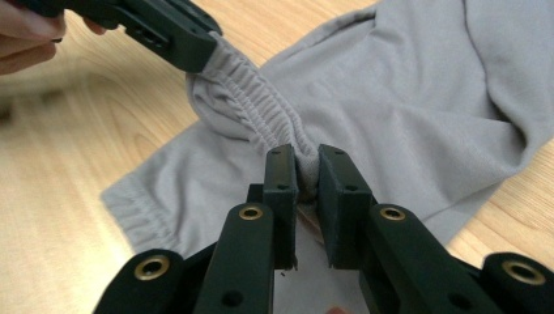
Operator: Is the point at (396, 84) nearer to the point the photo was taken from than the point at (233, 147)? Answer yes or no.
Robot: no
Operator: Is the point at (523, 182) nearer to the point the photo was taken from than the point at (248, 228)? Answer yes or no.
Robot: no
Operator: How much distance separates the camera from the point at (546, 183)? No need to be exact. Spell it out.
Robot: one hundred sixty-six millimetres
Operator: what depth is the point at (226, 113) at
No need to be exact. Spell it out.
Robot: one hundred fifty-six millimetres
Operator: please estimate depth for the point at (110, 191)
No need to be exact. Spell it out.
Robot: one hundred sixty-four millimetres
